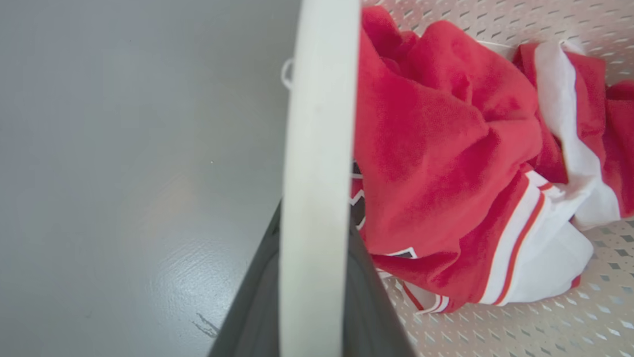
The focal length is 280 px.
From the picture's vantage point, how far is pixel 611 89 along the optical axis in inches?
6.43

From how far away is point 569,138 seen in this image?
151mm

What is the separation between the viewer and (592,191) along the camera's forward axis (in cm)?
15.2

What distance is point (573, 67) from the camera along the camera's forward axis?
0.152 metres

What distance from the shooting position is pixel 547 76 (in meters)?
0.151

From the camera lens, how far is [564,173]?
15.7 cm

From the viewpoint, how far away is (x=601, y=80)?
156 millimetres

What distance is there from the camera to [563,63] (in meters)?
0.148
